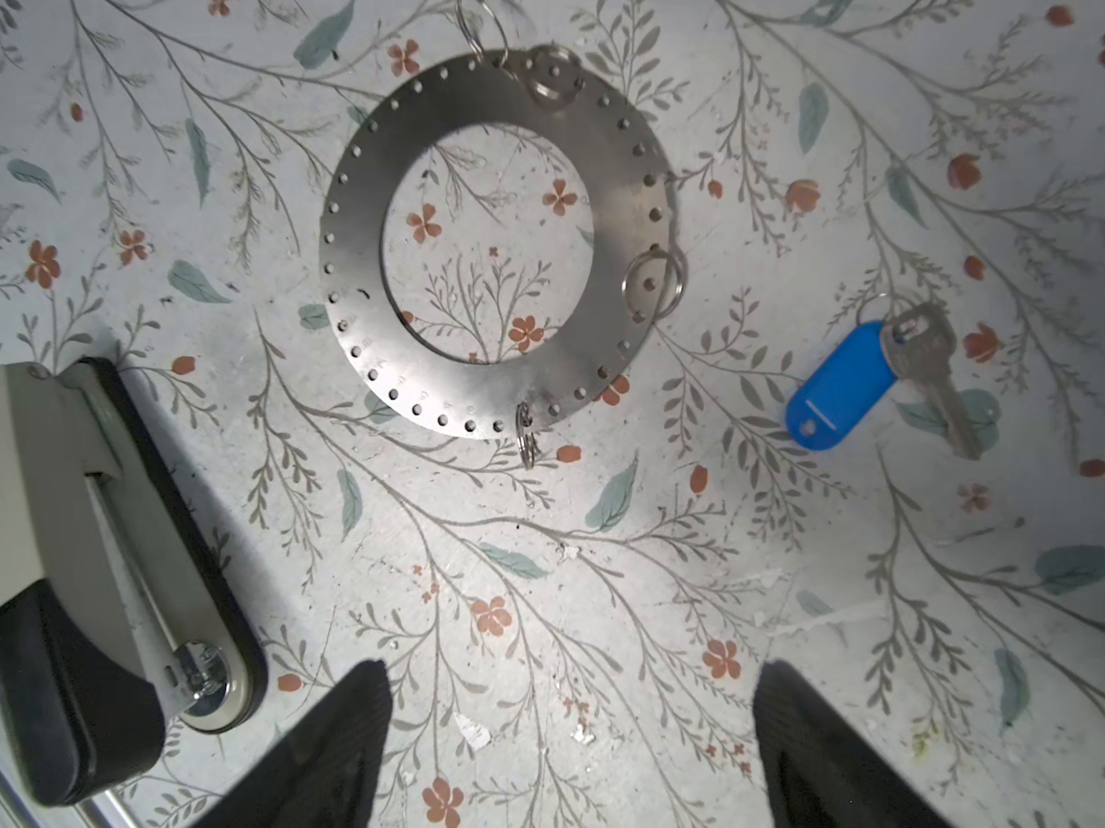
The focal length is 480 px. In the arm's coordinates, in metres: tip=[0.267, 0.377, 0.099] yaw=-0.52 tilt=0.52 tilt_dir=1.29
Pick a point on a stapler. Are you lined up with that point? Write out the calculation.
Stapler: pixel (124, 646)
Going straight down, the gripper lands at: (600, 563)
Gap right in the image ≈ -0.160 m
Gap up in the image ≈ -0.021 m
Image right, in the arm's axes = (cos(yaw), sin(yaw)) = (cos(-0.52), sin(-0.52)) = (0.868, -0.497)
Image up, in the arm's axes = (-sin(yaw), cos(yaw)) = (0.497, 0.868)
Move = gap right * image right + gap up * image up = -0.160 * (0.868, -0.497) + (-0.021) * (0.497, 0.868) = (-0.149, 0.061) m
Target = tip + move = (0.267, 0.377) + (-0.149, 0.061) = (0.118, 0.438) m
Distance to move = sqrt((-0.149)^2 + 0.061^2) = 0.161 m
Lined up (within 0.02 m)? 0.161 >= 0.02, so no
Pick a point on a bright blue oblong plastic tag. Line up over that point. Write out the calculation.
Bright blue oblong plastic tag: pixel (835, 399)
Going straight down, the gripper lands at: (600, 563)
Gap right in the image ≈ 0.083 m
Gap up in the image ≈ 0.057 m
Image right, in the arm's axes = (cos(yaw), sin(yaw)) = (cos(-0.52), sin(-0.52)) = (0.868, -0.497)
Image up, in the arm's axes = (-sin(yaw), cos(yaw)) = (0.497, 0.868)
Move = gap right * image right + gap up * image up = 0.083 * (0.868, -0.497) + 0.057 * (0.497, 0.868) = (0.100, 0.008) m
Target = tip + move = (0.267, 0.377) + (0.100, 0.008) = (0.367, 0.385) m
Distance to move = sqrt(0.100^2 + 0.008^2) = 0.100 m
Lined up before moving (within 0.02 m)? 0.100 >= 0.02, so no
